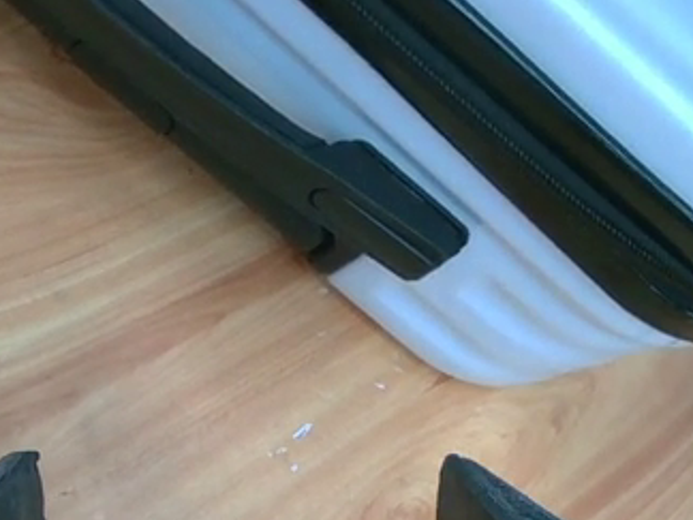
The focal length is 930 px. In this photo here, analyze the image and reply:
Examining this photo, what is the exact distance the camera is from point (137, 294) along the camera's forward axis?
304 mm

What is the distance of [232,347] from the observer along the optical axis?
315 mm

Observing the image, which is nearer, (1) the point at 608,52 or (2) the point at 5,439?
(1) the point at 608,52

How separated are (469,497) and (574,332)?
0.17m

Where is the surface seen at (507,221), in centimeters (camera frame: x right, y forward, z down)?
(4.3, 26.2, -1.0)

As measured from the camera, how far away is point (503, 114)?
0.754 feet

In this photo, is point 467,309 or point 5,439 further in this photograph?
point 467,309

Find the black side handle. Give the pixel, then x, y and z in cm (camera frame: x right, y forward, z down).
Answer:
(178, 80), at (-4.5, 24.9, -4.7)

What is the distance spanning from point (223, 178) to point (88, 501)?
113mm

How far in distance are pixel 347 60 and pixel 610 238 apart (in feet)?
0.26

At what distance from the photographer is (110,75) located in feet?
0.97

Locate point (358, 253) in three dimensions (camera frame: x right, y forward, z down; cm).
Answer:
(0.3, 30.9, -0.2)

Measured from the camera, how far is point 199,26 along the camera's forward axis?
0.840 feet

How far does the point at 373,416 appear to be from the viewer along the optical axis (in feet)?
1.10

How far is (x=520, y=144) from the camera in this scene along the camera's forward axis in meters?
0.23

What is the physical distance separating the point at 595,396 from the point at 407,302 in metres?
0.12

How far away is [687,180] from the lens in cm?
22.5

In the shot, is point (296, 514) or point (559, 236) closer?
point (559, 236)
